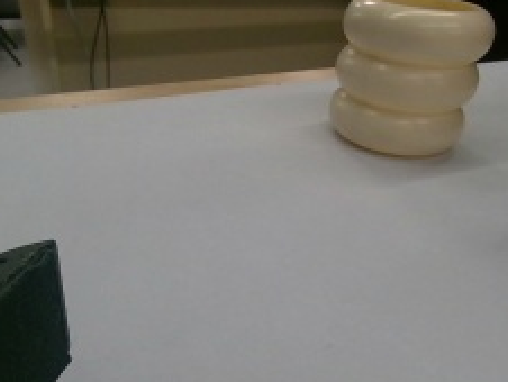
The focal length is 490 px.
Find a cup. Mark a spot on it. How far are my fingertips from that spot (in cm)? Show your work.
Where the fingertips would meet: at (297, 258), depth ≈ 11.2 cm
Cup: at (412, 75), depth ≈ 32.7 cm
Ahead = object depth - fingertip depth = 32.7 - 11.2 = 21.5 cm
Right of the fingertips ≈ 9.6 cm
Down from the fingertips ≈ -11.9 cm
Distance = sqrt(ahead^2 + right^2 + down^2) = sqrt(21.5^2 + 9.6^2 + (-11.9)^2) = 26.4 cm
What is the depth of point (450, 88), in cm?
33.2
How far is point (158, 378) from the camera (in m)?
0.179
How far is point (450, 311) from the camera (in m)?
0.223
